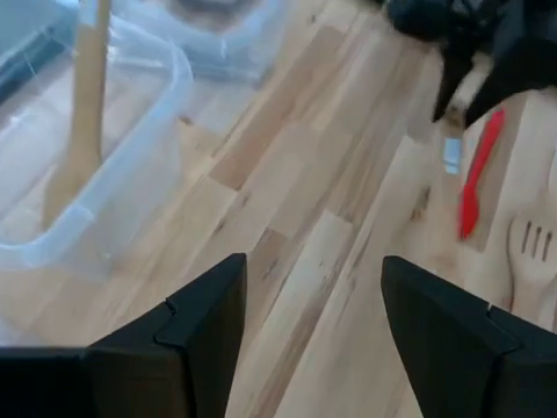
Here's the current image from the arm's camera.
### Depth estimate for the spot at column 370, row 251, please.
39.7cm

### In terms of distance to the camera, which is greater: the spot at column 78, row 328 or the spot at column 484, row 279?
the spot at column 484, row 279

### which one is more distant the spot at column 472, row 231 or the spot at column 354, row 350
the spot at column 472, row 231

### How far away from the viewer does the spot at column 240, row 122 sit?
44.4cm

### camera to the spot at column 230, row 189 distance pls
40.6cm

### How much distance lies between the spot at column 484, row 279 and the spot at column 78, row 328, point to point?
40.7cm

